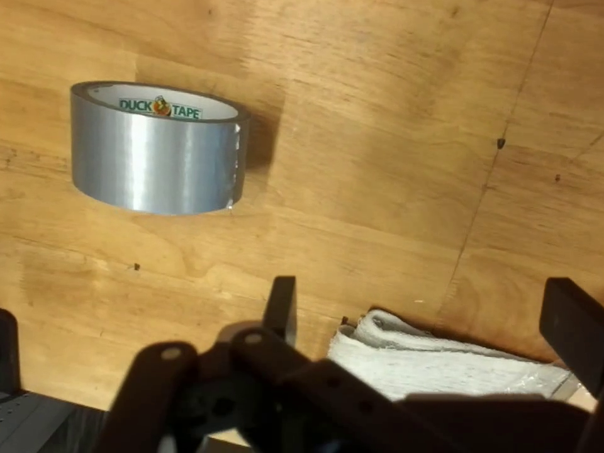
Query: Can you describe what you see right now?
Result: I see a silver roll of tape and a folded whitish cloth on a worn wooden surface, with dark gripper parts along the bottom edge.
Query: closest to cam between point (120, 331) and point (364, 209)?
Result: Going with point (364, 209).
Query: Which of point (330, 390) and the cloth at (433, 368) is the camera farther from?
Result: The cloth at (433, 368) is the more distant one.
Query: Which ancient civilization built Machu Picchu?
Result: Machu Picchu was built by the Inca in the 15th century.
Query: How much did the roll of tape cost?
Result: I can't tell from the photo.
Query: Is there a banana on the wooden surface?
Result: No, there isn't.
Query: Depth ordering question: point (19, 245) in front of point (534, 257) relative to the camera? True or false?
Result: false
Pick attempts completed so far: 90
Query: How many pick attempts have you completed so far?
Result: 90 pick attempts.
